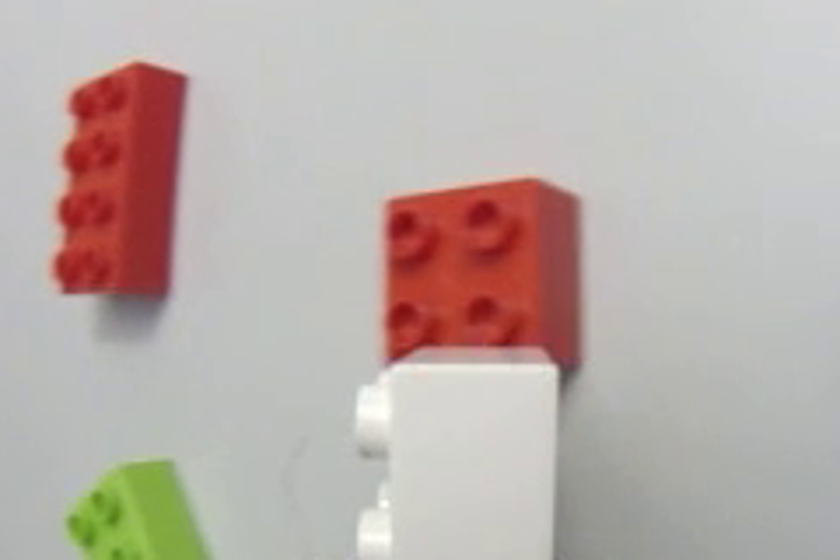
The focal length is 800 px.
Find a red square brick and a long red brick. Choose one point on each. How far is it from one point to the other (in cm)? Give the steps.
Red square brick: at (484, 267), depth ≈ 13.3 cm
Long red brick: at (120, 176), depth ≈ 19.3 cm
Gap across the image ≈ 9.8 cm
Depth gap = 19.3 - 13.3 = 6.0 cm
Total distance = sqrt(gap across the image^2 + depth gap^2) = sqrt(9.8^2 + 6.0^2) = 11.5 cm
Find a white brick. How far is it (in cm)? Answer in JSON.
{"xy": [460, 498], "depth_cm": 9.9}
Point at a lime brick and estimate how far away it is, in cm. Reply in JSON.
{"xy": [141, 540], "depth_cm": 18.7}
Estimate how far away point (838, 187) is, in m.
0.12
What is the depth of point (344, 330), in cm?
17.5
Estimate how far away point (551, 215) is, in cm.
13.4
